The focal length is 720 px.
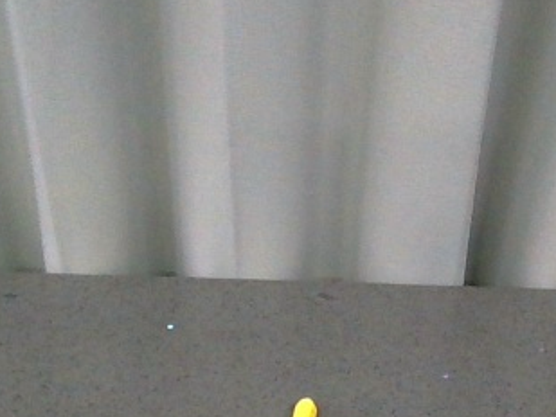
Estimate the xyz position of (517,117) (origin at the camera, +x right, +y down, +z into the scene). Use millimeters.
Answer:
(206, -77, 627)

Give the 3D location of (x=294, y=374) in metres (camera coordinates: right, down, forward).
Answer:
(0.012, 0.128, 0.539)

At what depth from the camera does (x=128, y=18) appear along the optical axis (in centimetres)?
59.1

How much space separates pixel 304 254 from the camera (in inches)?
26.28

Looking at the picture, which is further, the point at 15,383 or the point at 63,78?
the point at 63,78

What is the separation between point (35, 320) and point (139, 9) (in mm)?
266

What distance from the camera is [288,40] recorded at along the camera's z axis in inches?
22.71

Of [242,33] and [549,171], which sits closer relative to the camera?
[242,33]

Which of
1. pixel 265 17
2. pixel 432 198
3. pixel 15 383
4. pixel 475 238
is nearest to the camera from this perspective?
pixel 15 383

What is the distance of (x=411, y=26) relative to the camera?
562mm

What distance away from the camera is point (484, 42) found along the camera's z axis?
556 millimetres

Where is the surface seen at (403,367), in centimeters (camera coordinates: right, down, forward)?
(9.9, 12.5, 55.0)

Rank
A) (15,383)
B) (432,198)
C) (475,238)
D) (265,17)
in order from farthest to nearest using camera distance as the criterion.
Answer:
(475,238), (432,198), (265,17), (15,383)

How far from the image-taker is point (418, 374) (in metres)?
0.541

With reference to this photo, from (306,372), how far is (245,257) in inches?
5.96

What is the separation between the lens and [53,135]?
0.608 meters

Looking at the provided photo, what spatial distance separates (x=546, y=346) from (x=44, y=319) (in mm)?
421

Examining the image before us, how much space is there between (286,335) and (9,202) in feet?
0.962

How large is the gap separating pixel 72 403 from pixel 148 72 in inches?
10.78

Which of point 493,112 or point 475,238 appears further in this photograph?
point 475,238

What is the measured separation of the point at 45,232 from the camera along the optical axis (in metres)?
0.648

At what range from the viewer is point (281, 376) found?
53.6 centimetres

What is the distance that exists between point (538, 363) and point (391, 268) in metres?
0.162
